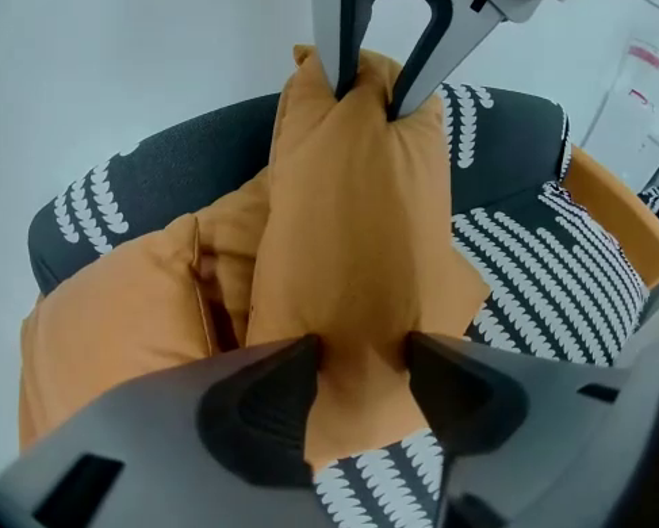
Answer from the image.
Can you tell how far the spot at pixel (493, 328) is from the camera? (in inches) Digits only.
11.3

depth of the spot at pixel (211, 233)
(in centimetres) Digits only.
22.1

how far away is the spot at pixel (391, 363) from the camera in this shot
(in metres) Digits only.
0.104

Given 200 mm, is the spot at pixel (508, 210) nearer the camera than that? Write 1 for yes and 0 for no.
0

